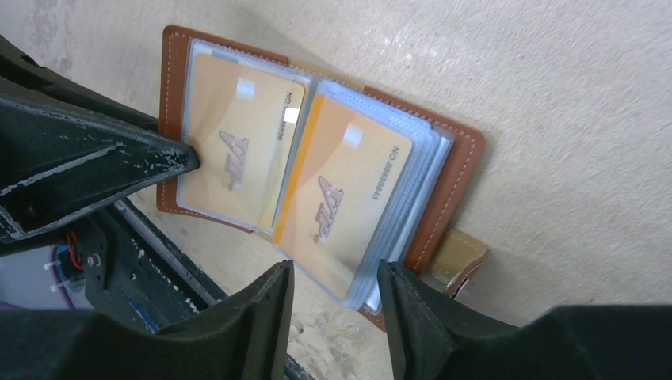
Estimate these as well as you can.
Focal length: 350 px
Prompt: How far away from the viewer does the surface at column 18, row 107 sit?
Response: Roughly 0.139 metres.

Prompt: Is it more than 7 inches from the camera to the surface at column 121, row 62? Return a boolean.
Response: True

